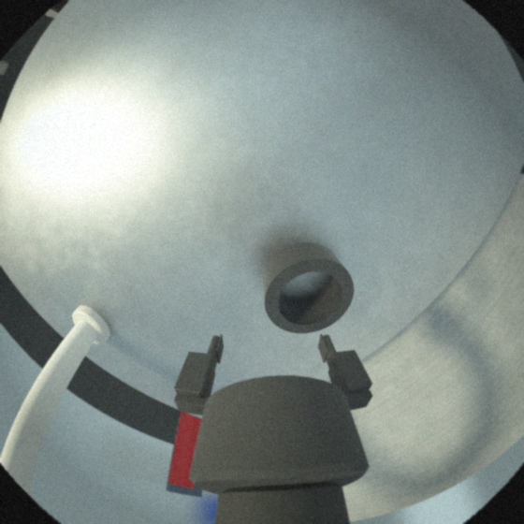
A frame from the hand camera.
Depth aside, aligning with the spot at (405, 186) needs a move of 7.2 inches right and 5.6 inches up.
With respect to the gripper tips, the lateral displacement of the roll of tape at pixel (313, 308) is 2.5 inches right.
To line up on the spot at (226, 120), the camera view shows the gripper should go up.
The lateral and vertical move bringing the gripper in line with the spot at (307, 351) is 2.9 inches right and 5.7 inches down.
